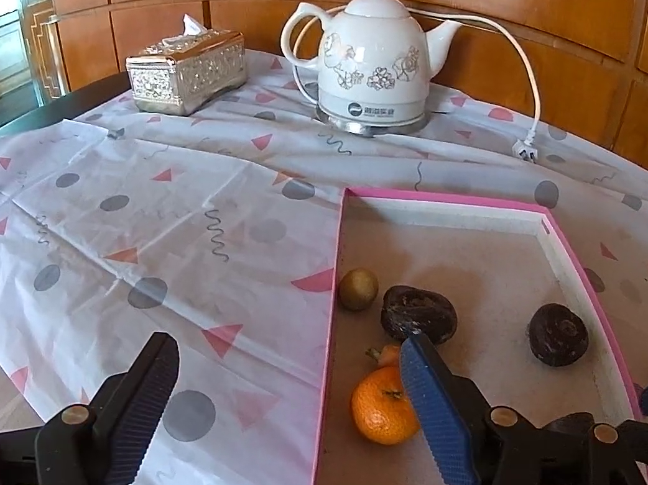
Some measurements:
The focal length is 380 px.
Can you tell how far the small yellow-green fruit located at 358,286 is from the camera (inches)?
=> 9.0 inches
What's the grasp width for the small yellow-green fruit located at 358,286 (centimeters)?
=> 2.5 centimeters
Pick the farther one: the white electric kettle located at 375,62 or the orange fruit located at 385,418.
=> the white electric kettle
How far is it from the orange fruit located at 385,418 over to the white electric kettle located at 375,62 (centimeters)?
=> 37.9 centimeters
